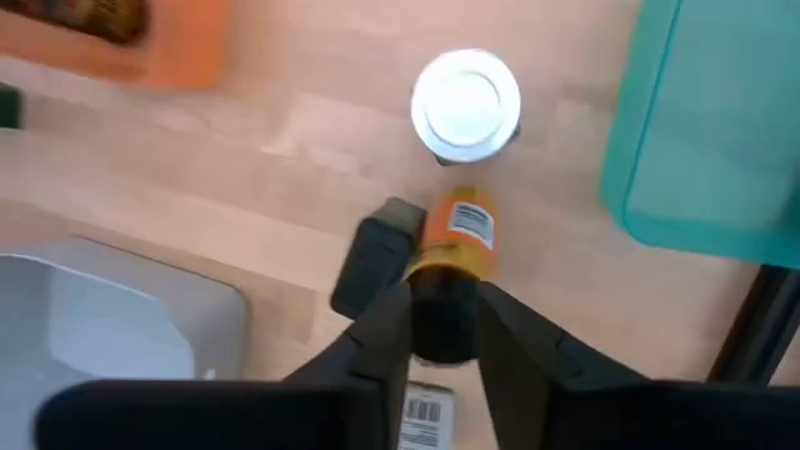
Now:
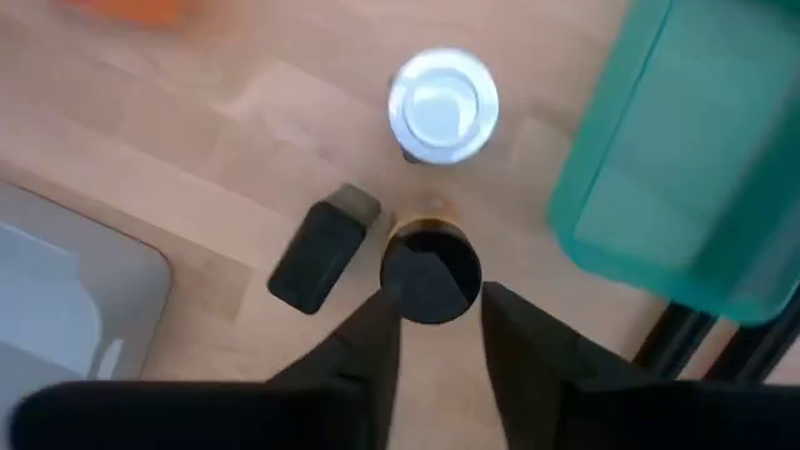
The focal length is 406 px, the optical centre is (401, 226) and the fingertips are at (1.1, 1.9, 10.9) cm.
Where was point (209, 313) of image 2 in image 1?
[285, 339]
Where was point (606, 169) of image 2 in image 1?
[651, 134]
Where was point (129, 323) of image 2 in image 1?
[216, 354]
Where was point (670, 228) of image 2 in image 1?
[744, 187]
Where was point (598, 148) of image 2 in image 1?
[637, 117]
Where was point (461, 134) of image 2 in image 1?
[487, 128]
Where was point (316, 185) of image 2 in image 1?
[363, 203]
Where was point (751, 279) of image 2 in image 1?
out of view
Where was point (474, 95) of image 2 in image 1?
[493, 89]
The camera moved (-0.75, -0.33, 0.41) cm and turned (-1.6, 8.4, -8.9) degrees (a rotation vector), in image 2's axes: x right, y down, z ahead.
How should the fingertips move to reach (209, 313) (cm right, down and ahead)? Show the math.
Match in image 1: (285, 339)
Lens distortion: small
Without the rotation = (285, 339) rotated by (1.6, -8.4, 8.9) degrees = (202, 308)
Shift in x = 202 − 209 = -7 px, too small to triangulate
Estimated depth ≈ 30.2 cm
Right of the camera ≈ -14.5 cm
Down from the camera ≈ 6.5 cm
Offset = (right, down, depth) − fingertips = (-14.5, 6.5, 30.2) − (1.1, 1.9, 10.9) = (-15.6, 4.6, 19.3) cm
Between the fingers? no
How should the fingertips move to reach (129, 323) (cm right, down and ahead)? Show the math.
Match in image 1: (216, 354)
Lens distortion: small
Without the rotation = (216, 354) rotated by (1.6, -8.4, 8.9) degrees = (122, 315)
Shift in y = 315 − 323 = -8 px, too small to triangulate
Estimated depth ≈ 25.1 cm
Right of the camera ≈ -17.1 cm
Down from the camera ≈ 6.1 cm
Offset = (right, down, depth) − fingertips = (-17.1, 6.1, 25.1) − (1.1, 1.9, 10.9) = (-18.2, 4.2, 14.2) cm
Between the fingers? no
